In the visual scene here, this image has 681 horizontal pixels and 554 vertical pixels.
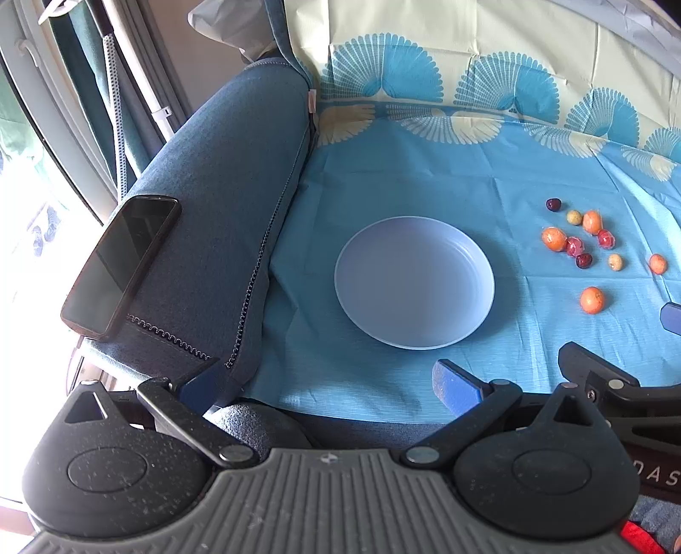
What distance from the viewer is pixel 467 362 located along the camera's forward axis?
0.326 meters

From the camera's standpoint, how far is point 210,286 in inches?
11.87

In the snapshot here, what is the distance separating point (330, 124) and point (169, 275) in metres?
0.530

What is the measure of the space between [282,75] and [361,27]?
0.196 meters

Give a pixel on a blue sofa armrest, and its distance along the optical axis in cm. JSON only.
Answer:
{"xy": [221, 204], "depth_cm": 34.0}

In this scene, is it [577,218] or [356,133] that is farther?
[356,133]

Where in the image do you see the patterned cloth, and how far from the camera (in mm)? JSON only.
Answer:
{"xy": [426, 106], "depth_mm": 595}

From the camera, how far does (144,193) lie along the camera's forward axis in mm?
313

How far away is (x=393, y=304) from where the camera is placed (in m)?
0.373

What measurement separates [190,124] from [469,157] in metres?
0.497

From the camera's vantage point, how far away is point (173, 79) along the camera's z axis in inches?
29.64

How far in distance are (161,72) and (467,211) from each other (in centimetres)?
92.6

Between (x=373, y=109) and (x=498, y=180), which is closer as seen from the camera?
(x=498, y=180)

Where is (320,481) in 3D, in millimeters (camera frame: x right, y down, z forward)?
(-2, 37, 52)

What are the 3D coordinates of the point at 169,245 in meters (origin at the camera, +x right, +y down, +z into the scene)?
(-0.157, -0.037, 0.277)

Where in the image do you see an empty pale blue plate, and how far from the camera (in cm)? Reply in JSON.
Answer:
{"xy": [414, 281], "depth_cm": 38.9}

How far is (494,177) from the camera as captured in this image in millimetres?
494

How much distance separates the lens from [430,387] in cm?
31.6

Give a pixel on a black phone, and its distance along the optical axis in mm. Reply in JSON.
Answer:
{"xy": [121, 261], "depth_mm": 250}

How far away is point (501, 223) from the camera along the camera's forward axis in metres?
0.438

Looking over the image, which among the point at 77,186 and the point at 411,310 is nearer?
the point at 411,310
